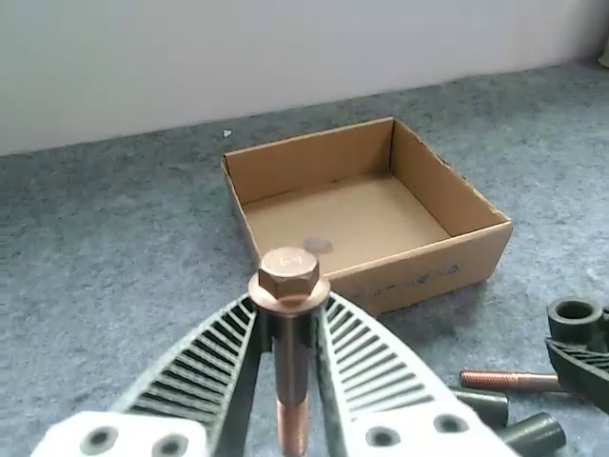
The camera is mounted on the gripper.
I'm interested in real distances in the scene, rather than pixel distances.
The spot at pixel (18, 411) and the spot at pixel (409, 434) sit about 0.256 metres from each other.
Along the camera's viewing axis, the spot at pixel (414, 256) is 0.247 metres out.
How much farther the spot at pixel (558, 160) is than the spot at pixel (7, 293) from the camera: 0.100 metres.
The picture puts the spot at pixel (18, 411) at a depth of 0.241 metres.
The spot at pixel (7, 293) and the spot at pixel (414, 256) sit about 0.282 metres from each other.
